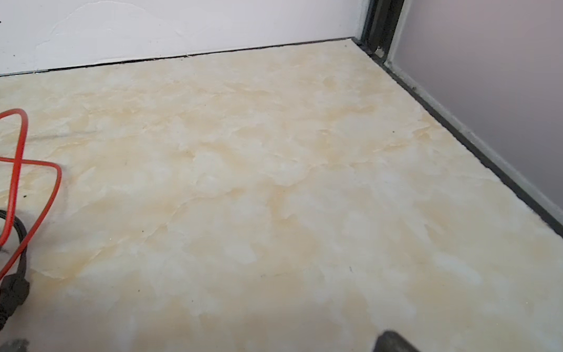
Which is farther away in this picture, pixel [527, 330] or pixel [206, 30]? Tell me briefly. The more distant is pixel [206, 30].
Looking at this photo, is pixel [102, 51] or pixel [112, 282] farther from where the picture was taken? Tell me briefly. I'd go with pixel [102, 51].
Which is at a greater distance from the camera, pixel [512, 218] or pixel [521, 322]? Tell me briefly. Pixel [512, 218], by depth.
